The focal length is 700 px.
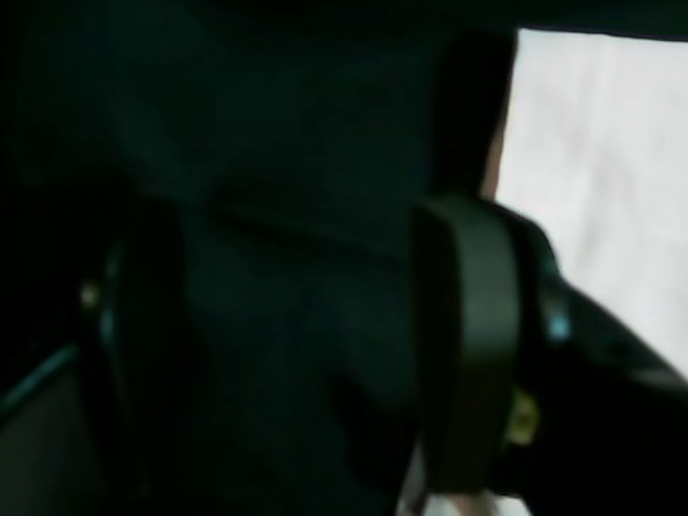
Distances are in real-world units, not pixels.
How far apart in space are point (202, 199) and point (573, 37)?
131 mm

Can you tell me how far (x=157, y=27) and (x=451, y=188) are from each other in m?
0.116

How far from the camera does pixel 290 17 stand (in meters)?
0.235

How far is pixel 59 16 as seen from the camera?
0.246 metres

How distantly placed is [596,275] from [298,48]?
120 mm

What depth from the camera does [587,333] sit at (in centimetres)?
8.2

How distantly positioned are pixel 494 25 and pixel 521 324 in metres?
0.161

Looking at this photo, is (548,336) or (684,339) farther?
(684,339)

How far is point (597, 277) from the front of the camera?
206 mm

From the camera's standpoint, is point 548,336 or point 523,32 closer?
point 548,336

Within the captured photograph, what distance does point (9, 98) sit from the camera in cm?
25.6

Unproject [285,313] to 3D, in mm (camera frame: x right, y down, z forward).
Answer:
(-21, 19, 240)

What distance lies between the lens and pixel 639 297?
0.203 meters

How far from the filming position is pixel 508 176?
0.210 metres

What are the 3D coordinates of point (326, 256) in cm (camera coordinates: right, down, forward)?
(-0.6, 0.0, 23.6)

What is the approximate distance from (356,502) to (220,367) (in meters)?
0.067

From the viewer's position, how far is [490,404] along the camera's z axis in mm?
87

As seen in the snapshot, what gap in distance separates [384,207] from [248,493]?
0.112m

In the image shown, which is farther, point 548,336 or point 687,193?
point 687,193

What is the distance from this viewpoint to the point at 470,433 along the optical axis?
0.089 m

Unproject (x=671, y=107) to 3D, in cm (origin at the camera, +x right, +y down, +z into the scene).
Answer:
(9.2, -4.2, 20.1)
